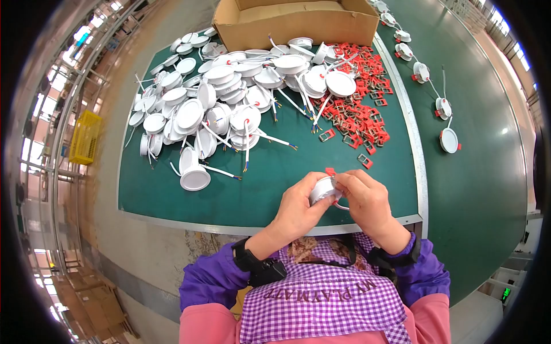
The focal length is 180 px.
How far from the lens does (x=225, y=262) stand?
0.245m

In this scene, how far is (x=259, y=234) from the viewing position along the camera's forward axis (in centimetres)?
26.1

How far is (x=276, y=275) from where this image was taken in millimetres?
261

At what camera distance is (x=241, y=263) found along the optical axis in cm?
24.9

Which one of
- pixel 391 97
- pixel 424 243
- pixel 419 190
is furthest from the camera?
pixel 391 97

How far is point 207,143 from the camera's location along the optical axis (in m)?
0.377

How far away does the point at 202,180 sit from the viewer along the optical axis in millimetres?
377

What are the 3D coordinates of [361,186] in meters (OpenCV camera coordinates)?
(0.112, 0.024, 0.220)

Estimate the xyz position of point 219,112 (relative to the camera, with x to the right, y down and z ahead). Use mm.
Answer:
(-131, -123, 355)

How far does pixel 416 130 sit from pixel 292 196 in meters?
0.389

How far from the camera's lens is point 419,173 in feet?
1.102

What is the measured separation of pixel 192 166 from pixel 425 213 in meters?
0.579

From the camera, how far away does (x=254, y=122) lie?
365mm

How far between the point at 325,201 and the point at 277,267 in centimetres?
13.6

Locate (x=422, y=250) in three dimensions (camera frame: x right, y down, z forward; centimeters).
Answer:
(25.1, 14.4, 20.8)

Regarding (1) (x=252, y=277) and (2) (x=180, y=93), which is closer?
(1) (x=252, y=277)

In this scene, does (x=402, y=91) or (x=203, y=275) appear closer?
(x=203, y=275)

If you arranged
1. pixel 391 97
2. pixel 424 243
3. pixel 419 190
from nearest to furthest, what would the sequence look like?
pixel 424 243 → pixel 419 190 → pixel 391 97

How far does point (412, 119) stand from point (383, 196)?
319 mm

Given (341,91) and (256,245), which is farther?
(341,91)

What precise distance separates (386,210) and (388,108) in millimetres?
299

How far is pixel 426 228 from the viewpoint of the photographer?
0.316 meters

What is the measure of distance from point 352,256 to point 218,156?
1.270ft
